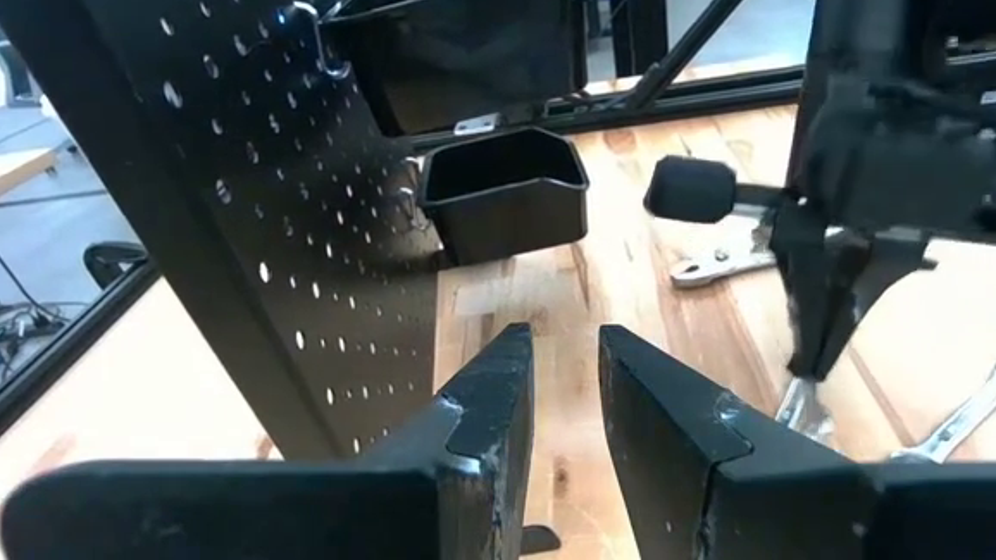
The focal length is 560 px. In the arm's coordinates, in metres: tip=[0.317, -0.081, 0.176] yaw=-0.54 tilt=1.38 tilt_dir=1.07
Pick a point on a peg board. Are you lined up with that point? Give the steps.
Peg board: pixel (254, 174)
Going straight down, the gripper lands: below the picture
Error right in the picture ~ -0.086 m
Error up in the picture ~ 0.068 m
Picture right, in the arm's axes = (cos(yaw), sin(yaw)) = (cos(-0.54), sin(-0.54)) = (0.858, -0.514)
Picture up, in the arm's axes = (-sin(yaw), cos(yaw)) = (0.514, 0.858)
Move = error right * picture right + error up * picture up = -0.086 * (0.858, -0.514) + 0.068 * (0.514, 0.858) = (-0.039, 0.103) m
Goal = tip + move = (0.317, -0.081) + (-0.039, 0.103) = (0.278, 0.022) m
Distance to move = sqrt((-0.039)**2 + 0.103**2) = 0.110 m
Lined up (within 0.02 m)? 0.110 >= 0.02, so no
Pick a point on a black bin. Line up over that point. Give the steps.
Black bin: pixel (504, 164)
Going straight down, the gripper lands: below the picture
Error right in the picture ~ -0.040 m
Error up in the picture ~ 0.314 m
Picture right, in the arm's axes = (cos(yaw), sin(yaw)) = (cos(-0.54), sin(-0.54)) = (0.858, -0.514)
Picture up, in the arm's axes = (-sin(yaw), cos(yaw)) = (0.514, 0.858)
Move = error right * picture right + error up * picture up = -0.040 * (0.858, -0.514) + 0.314 * (0.514, 0.858) = (0.127, 0.290) m
Goal = tip + move = (0.317, -0.081) + (0.127, 0.290) = (0.444, 0.209) m
Distance to move = sqrt(0.127**2 + 0.290**2) = 0.317 m
Lined up before moving (within 0.02 m)? 0.317 >= 0.02, so no
